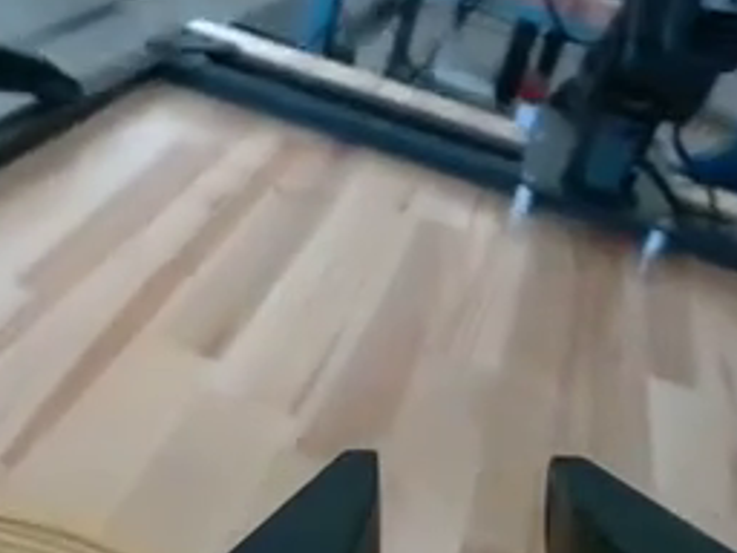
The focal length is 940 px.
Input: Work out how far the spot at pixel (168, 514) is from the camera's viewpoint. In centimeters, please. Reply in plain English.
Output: The z-distance from the camera to the spot at pixel (168, 514) is 36.7 centimeters.
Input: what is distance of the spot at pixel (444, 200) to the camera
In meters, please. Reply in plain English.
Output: The spot at pixel (444, 200) is at a depth of 0.713 meters.
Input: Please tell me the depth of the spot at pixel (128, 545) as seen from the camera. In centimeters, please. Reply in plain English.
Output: The spot at pixel (128, 545) has a depth from the camera of 34.4 centimeters.
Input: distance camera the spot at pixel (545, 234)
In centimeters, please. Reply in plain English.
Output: The spot at pixel (545, 234) has a depth from the camera of 70.4 centimeters.
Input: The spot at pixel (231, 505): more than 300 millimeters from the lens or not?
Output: yes
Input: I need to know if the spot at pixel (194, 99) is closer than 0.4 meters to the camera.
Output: no
